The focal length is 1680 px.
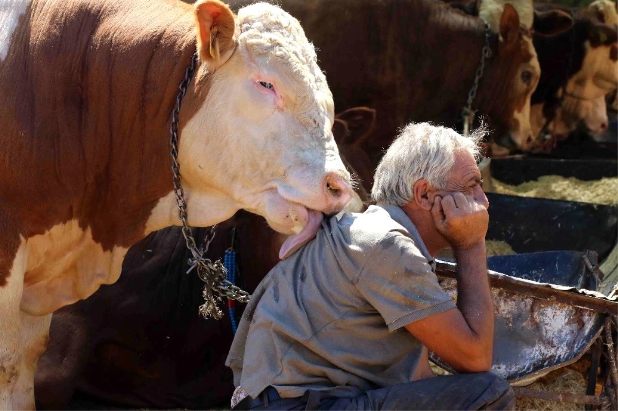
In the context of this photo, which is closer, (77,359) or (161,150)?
(161,150)

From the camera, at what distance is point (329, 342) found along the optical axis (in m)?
5.38

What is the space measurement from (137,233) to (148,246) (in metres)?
2.11

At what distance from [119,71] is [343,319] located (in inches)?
63.2

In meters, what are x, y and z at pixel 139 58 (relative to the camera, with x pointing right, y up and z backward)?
(-0.65, 0.56, -6.43)

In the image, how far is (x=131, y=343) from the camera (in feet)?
28.0

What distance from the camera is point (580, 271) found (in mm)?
8391

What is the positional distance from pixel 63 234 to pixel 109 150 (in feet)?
1.29

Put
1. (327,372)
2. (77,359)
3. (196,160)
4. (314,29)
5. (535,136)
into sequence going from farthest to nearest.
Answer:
(535,136) > (314,29) > (77,359) > (196,160) > (327,372)

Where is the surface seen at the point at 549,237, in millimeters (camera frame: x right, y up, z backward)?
(1658, -223, -11594)

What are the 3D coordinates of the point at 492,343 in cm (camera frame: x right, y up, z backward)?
(59, -45, -542)

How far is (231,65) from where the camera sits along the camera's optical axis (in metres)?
6.32

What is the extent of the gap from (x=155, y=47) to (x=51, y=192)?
2.24ft

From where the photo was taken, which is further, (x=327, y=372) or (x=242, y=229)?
(x=242, y=229)

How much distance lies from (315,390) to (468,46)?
10624 mm

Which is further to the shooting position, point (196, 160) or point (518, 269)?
point (518, 269)

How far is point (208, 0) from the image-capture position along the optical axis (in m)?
6.07

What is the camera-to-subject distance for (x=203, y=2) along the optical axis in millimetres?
6055

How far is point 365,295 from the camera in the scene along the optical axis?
5285 millimetres

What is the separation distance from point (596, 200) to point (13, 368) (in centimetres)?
827

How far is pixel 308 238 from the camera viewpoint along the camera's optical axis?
5.89m

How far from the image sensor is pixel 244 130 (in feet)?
20.5

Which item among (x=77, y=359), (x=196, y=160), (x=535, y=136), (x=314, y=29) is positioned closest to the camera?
(x=196, y=160)
